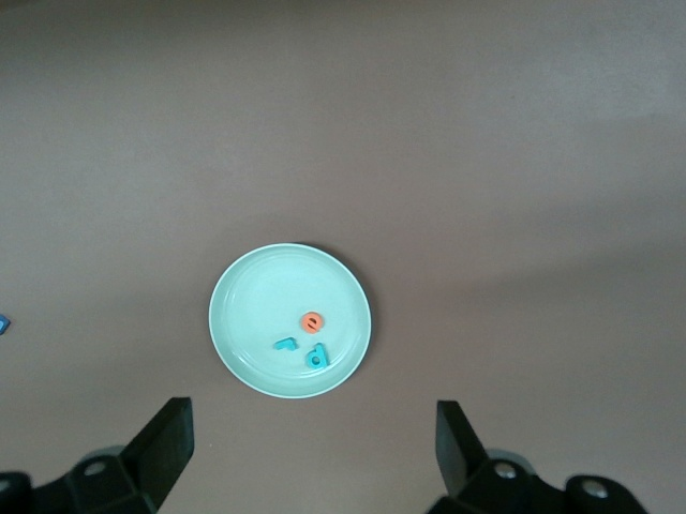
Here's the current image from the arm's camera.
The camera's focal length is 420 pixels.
Right or left: which way to slide the gripper toward the blue plate located at (289, 310)?
1) right 2) left
-> 2
How far is the blue plate located at (289, 310) in front of your fingers, counting only the gripper's forward direction?
1) 17.0 cm 2) 35.6 cm 3) 8.2 cm 4) 74.2 cm
-> 2
